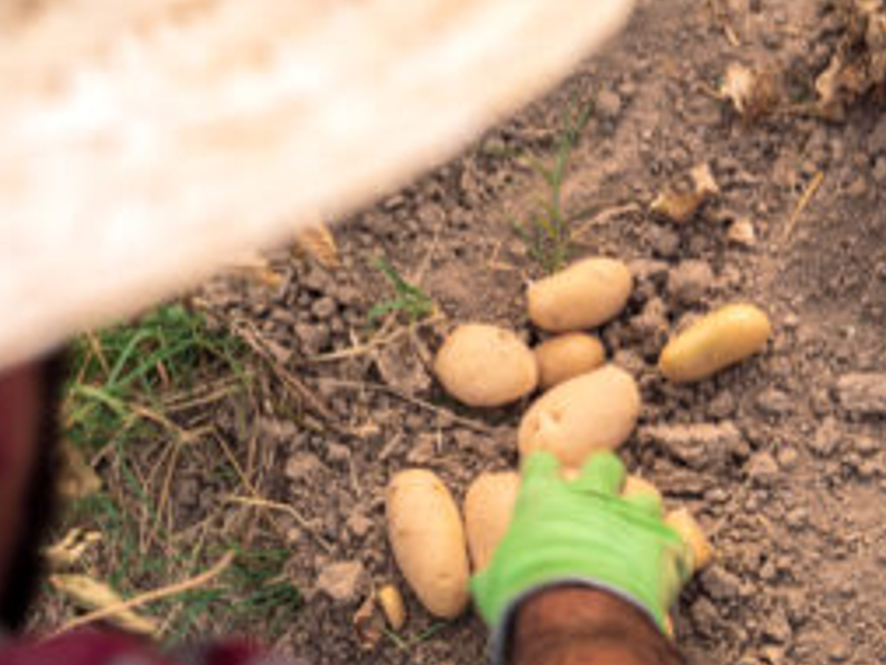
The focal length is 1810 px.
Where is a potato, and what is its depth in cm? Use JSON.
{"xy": [428, 540], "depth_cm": 101.5}
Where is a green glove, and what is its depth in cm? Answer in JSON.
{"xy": [579, 547], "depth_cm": 97.9}
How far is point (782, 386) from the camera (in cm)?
103.7
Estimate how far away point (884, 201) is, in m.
1.039
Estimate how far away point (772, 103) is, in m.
1.056
